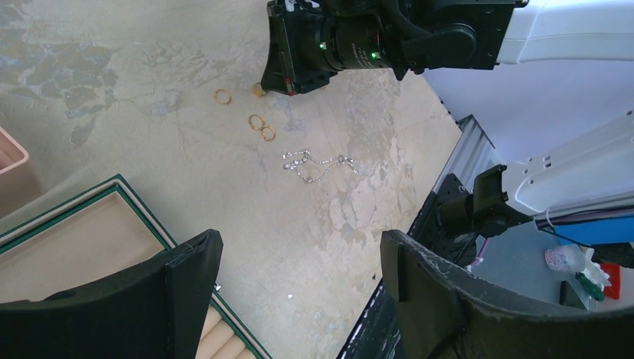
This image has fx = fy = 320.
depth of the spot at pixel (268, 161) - 0.414 m
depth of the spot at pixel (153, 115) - 0.351 m
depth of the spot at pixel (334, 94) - 0.516 m
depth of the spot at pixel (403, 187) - 0.545 m
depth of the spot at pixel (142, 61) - 0.359 m
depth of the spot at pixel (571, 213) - 0.708 m
